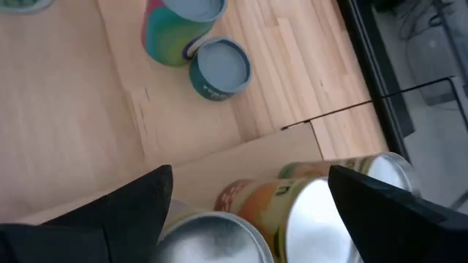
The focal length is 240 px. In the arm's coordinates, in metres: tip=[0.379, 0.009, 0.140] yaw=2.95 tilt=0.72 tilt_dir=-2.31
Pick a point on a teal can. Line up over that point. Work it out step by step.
Teal can: pixel (220, 69)
Going straight down, the gripper lands at: (192, 181)
Error right in the image ≈ 0.031 m
Error up in the image ≈ 0.120 m
Image right, in the arm's axes = (cos(yaw), sin(yaw)) = (cos(2.95), sin(2.95)) = (-0.982, 0.190)
Image up, in the arm's axes = (-sin(yaw), cos(yaw)) = (-0.190, -0.982)
Move = error right × image right + error up × image up = 0.031 × (-0.982, 0.190) + 0.120 × (-0.190, -0.982) = (-0.053, -0.112) m
Goal = tip + move = (0.379, 0.009) + (-0.053, -0.112) = (0.326, -0.103) m
Distance to move = √((-0.053)² + (-0.112)²) = 0.124 m
Already lined up (within 0.02 m)? 0.124 ≥ 0.02, so no
